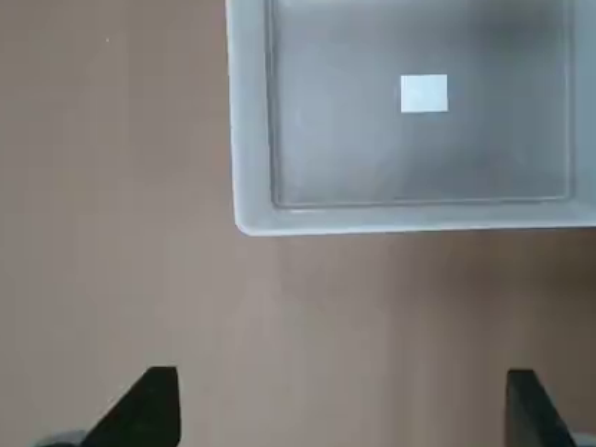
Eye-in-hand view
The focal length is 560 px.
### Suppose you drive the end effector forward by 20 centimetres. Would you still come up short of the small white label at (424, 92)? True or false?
true

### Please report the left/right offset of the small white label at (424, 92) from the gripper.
right: 0.050 metres

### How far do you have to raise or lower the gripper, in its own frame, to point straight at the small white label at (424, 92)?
up: 0.103 metres

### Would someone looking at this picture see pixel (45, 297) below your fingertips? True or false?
false

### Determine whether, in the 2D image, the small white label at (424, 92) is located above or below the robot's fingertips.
above

